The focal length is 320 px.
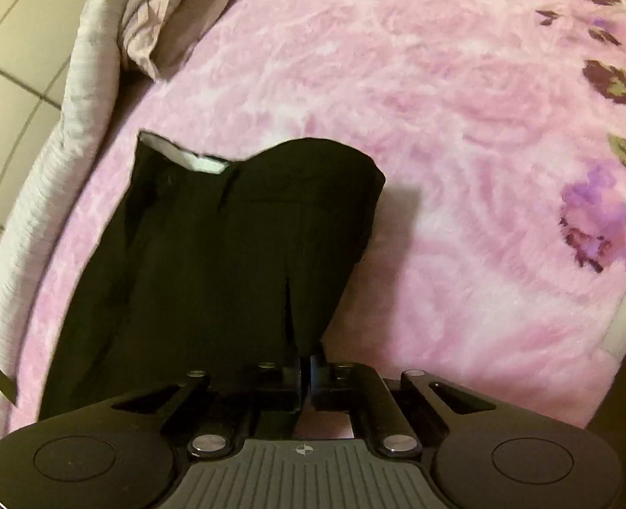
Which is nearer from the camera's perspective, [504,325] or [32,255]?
[504,325]

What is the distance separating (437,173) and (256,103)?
20.1cm

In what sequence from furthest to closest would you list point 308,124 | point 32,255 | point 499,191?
point 32,255
point 308,124
point 499,191

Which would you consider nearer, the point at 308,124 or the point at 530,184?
the point at 530,184

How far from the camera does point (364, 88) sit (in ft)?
0.760

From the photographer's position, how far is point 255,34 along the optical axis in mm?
366

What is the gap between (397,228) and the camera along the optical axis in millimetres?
185

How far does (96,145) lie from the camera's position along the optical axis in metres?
0.539

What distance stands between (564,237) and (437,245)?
7.5 cm

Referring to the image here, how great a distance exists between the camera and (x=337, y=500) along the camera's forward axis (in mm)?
40

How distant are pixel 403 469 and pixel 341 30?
1.158 feet

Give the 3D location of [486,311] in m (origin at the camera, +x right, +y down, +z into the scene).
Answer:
(0.088, 0.028, 0.145)

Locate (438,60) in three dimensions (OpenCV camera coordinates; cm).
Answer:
(9.9, -15.1, 20.5)

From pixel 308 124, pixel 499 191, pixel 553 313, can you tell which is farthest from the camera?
pixel 308 124

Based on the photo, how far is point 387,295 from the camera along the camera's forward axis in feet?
0.573

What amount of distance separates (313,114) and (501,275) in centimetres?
18.8

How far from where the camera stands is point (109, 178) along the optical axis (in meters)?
0.479

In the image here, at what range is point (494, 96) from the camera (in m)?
0.176

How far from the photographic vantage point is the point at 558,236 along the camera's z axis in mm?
136

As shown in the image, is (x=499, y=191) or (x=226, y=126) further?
(x=226, y=126)

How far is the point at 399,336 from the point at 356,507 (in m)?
0.131

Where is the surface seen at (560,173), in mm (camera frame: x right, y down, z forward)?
(143, -48, 142)

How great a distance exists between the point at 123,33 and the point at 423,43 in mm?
583
